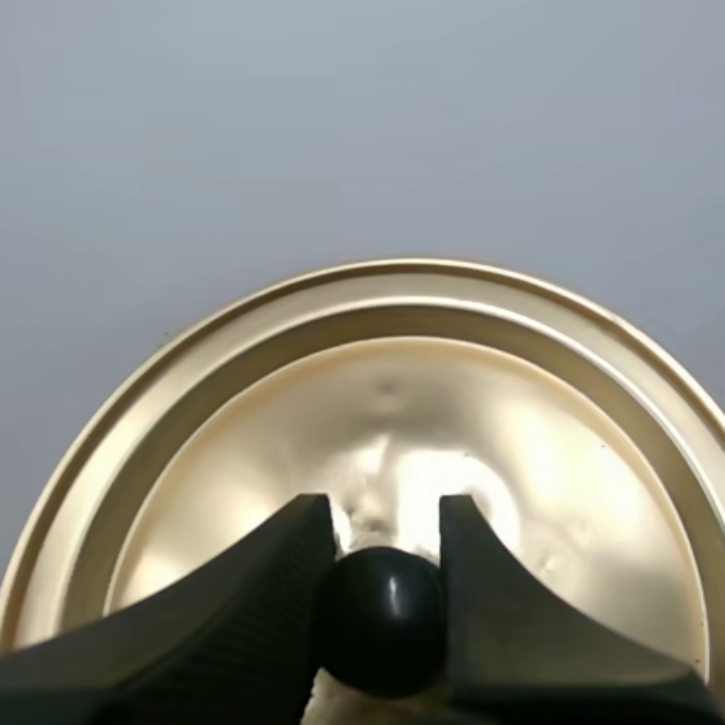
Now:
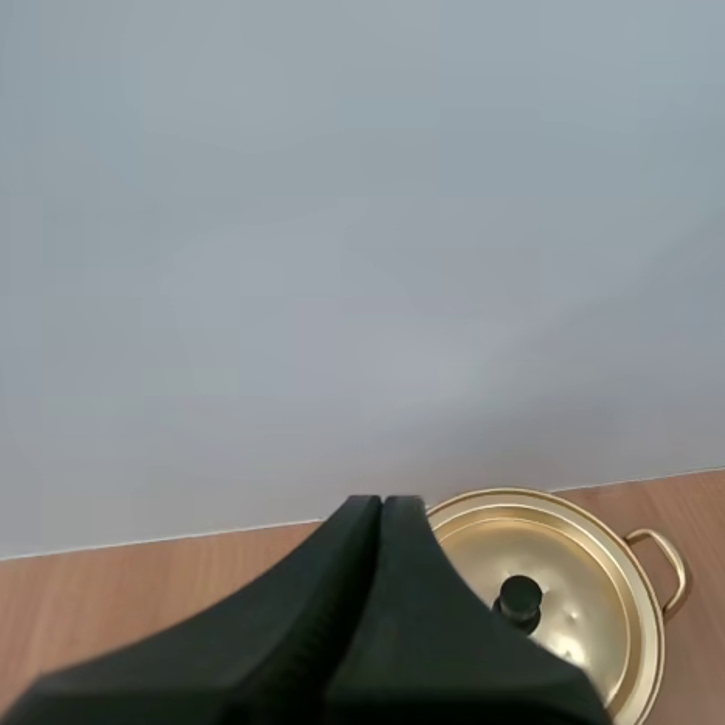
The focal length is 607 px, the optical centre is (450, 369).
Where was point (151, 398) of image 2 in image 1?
out of view
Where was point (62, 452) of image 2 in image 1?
out of view
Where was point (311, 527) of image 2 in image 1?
out of view
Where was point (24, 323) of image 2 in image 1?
out of view
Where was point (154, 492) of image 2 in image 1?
out of view
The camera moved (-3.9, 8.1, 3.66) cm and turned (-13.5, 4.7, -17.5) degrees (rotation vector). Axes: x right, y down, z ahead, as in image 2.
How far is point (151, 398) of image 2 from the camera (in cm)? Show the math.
Same point in image 1: out of view, so can't triangulate
Estimated depth ≈ 35.5 cm
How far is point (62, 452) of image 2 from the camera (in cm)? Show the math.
Same point in image 1: out of view, so can't triangulate
Estimated depth ≈ 37.6 cm
